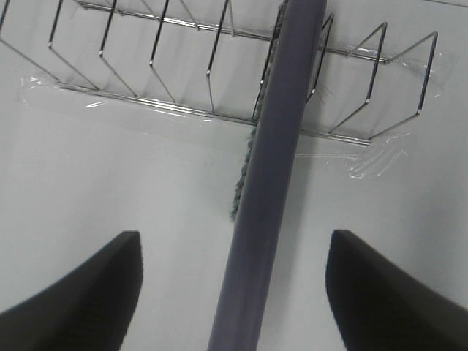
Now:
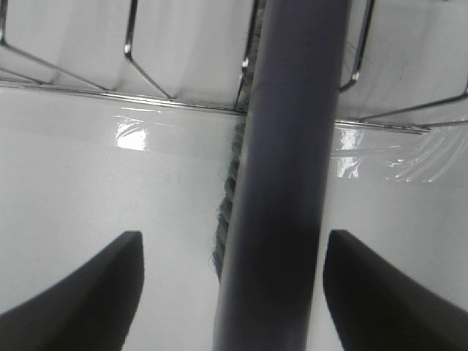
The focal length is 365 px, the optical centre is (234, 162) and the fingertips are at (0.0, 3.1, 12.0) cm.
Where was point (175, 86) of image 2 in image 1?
[215, 105]
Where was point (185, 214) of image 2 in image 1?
[214, 187]
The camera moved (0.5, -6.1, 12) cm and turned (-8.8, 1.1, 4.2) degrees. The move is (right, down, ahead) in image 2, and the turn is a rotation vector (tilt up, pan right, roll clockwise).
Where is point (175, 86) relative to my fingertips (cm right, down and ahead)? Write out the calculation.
In image 1: (215, 105)
Lens distortion: small
Corrected for the turn = (215, 105) rotated by (8.8, -1.1, -4.2) degrees = (201, 48)
Disparity in y = 48 - 86 = -38 px
Pixels from centre = 48 - 162 = -114 px
Depth = (focal length · move down - pixels from centre · move ahead) / disparity = (365 · (-6.1) - (-114) · 12) / (-38) = (-2226.5 - (-1368)) / (-38) = -858.5 / (-38) = 22.6 cm
Right of the camera = (x - centre x) · depth / focal length = (175 - 234) · 22.6 / 365 = -3.7 cm
Down from the camera = (y - centre y) · depth / focal length = (86 - 162) · 22.6 / 365 = -4.7 cm
Offset = (right, down, depth) - fingertips = (-3.7, -4.7, 22.6) - (0.0, 3.1, 12.0) = (-3.7, -7.8, 10.6) cm
Would the fingertips close on that exact spot? no
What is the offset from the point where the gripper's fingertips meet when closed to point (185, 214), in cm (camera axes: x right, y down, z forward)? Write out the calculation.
In image 1: (214, 187)
Lens distortion: small
Corrected for the turn = (214, 187) rotated by (8.8, -1.1, -4.2) degrees = (207, 133)
Disparity in y = 133 - 214 = -81 px
Pixels from centre = 133 - 162 = -29 px
Depth = (focal length · move down - pixels from centre · move ahead) / disparity = (365 · (-6.1) - (-29) · 12) / (-81) = (-2226.5 - (-348)) / (-81) = -1878.5 / (-81) = 23.2 cm
Right of the camera = (x - centre x) · depth / focal length = (185 - 234) · 23.2 / 365 = -3.1 cm
Down from the camera = (y - centre y) · depth / focal length = (214 - 162) · 23.2 / 365 = 3.3 cm
Offset = (right, down, depth) - fingertips = (-3.1, 3.3, 23.2) - (0.0, 3.1, 12.0) = (-3.1, 0.2, 11.2) cm
Would the fingertips close on that exact spot? no
